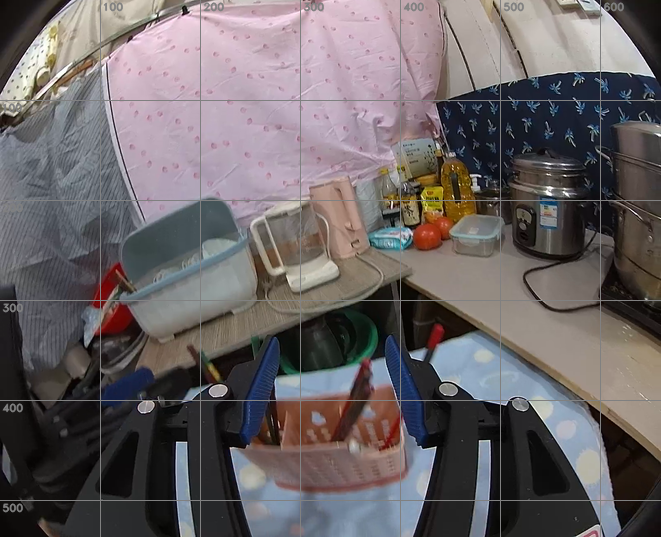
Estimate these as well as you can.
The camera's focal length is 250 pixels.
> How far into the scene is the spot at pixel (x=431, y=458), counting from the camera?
26.1 cm.
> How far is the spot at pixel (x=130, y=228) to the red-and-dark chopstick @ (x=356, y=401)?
92.0 cm.
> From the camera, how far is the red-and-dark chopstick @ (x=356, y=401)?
18.0 cm.
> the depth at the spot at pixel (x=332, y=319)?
78.1 cm.
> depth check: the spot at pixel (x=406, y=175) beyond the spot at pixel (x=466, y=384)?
Yes.
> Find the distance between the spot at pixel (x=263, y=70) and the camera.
64.9 cm.
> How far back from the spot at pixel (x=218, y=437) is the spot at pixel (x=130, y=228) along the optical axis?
62.2 cm.
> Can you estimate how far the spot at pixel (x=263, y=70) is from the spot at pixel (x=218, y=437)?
98.8 cm.
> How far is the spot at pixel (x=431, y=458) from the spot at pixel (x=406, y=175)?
98.3 cm.
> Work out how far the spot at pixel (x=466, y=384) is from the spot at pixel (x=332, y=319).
48.6 cm.
